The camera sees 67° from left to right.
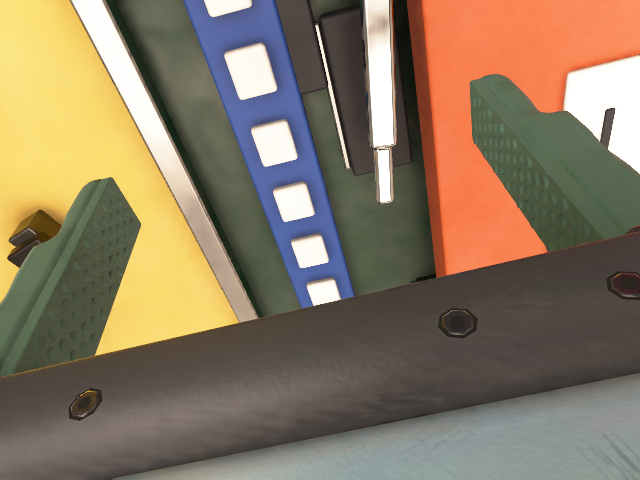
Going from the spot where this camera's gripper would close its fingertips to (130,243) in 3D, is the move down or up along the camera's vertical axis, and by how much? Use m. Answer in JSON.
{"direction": "down", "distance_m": 0.027}

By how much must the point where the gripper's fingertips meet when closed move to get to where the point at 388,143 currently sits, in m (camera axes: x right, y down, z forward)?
(0.039, -0.017, 0.064)

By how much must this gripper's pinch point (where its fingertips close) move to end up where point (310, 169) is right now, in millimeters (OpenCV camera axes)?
(3, -14, 124)

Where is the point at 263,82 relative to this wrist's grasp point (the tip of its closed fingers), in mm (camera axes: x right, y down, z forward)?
(-19, -51, 84)

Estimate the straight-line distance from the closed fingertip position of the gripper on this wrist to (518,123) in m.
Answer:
0.066

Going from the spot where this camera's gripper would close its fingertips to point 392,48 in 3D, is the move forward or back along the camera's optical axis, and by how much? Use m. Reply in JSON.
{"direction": "forward", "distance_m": 0.043}

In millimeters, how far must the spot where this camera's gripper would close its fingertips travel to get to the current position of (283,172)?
125

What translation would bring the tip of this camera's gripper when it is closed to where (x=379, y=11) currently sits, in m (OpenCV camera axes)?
(0.031, -0.062, 0.035)

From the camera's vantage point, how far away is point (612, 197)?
3.43 inches

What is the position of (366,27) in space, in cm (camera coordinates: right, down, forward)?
(1.8, -8.3, 18.8)

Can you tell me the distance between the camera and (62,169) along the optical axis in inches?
11.19

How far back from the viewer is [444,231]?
9.84 inches

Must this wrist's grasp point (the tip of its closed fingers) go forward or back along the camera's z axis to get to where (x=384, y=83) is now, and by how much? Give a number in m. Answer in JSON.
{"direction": "forward", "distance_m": 0.050}

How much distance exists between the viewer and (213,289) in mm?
354

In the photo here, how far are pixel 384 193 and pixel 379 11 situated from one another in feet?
0.263

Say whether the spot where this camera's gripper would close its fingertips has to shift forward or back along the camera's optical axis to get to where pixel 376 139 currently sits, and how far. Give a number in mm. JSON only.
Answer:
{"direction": "forward", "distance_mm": 63}

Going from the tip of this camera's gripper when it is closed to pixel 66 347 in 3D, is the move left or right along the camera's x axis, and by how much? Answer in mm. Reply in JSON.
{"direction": "left", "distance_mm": 49}

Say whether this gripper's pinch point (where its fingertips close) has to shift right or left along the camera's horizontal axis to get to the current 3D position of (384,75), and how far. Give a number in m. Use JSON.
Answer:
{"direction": "right", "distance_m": 0.035}
